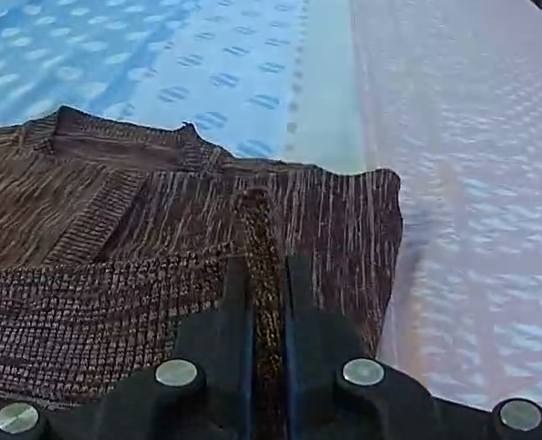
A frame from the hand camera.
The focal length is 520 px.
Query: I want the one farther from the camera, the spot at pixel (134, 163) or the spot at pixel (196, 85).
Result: The spot at pixel (196, 85)
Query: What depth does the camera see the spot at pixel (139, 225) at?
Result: 32.2 cm
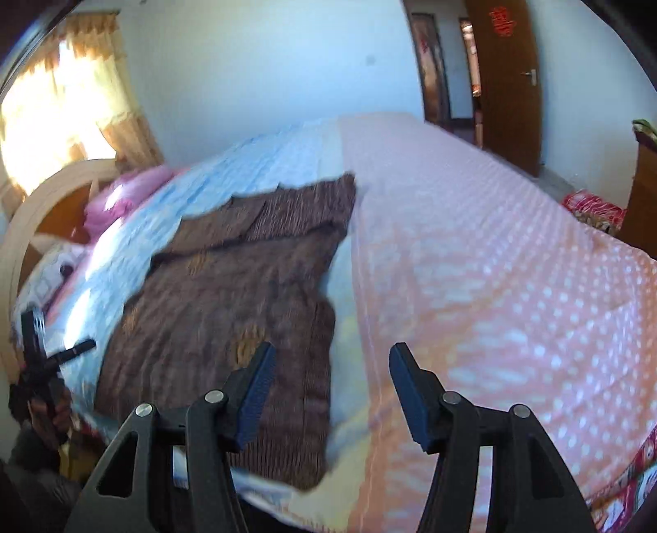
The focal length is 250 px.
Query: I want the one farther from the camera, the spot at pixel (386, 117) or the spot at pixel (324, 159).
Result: The spot at pixel (386, 117)
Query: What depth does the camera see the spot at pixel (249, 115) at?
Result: 188.1 cm
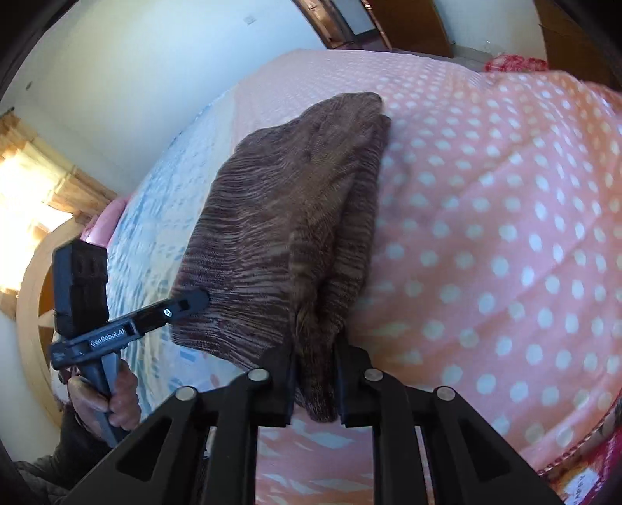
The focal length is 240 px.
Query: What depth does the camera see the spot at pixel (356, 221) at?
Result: 14.2 cm
